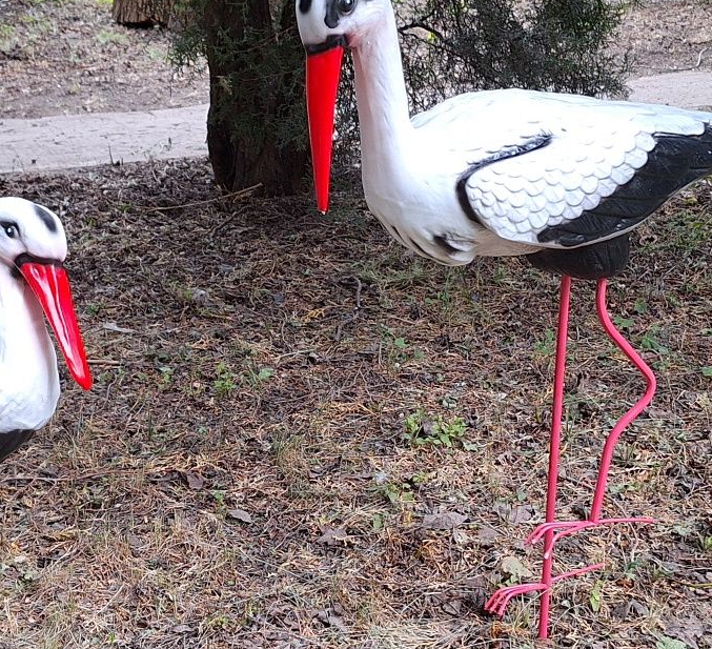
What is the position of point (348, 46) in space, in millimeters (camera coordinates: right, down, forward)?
(-21, -680, 2998)

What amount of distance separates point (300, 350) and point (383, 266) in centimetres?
90

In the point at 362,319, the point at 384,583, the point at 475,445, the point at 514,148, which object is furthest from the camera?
the point at 362,319

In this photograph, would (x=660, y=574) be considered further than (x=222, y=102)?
No

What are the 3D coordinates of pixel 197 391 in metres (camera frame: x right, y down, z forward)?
(-0.64, 0.27, 4.83)

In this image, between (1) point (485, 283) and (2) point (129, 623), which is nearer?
(2) point (129, 623)

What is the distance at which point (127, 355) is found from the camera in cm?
509

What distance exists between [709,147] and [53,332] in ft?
5.75

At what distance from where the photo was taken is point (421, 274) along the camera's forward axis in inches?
229

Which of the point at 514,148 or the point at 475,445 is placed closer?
the point at 514,148

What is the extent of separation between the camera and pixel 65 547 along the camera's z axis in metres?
3.86

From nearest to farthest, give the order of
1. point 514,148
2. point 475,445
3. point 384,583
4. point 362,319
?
1. point 514,148
2. point 384,583
3. point 475,445
4. point 362,319

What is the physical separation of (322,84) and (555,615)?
1.74m

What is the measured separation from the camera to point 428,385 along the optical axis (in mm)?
4885

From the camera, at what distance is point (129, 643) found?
11.3 feet

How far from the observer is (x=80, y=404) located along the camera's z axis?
474 centimetres

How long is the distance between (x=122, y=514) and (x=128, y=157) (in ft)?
14.3

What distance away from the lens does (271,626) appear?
11.6 ft

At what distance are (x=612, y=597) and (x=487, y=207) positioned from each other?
1.43m

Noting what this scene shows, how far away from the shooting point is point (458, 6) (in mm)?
5826

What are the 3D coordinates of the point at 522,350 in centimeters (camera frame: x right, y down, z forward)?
(70, 11, 514)

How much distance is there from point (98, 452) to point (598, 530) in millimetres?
1812

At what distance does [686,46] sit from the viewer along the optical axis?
1074 centimetres
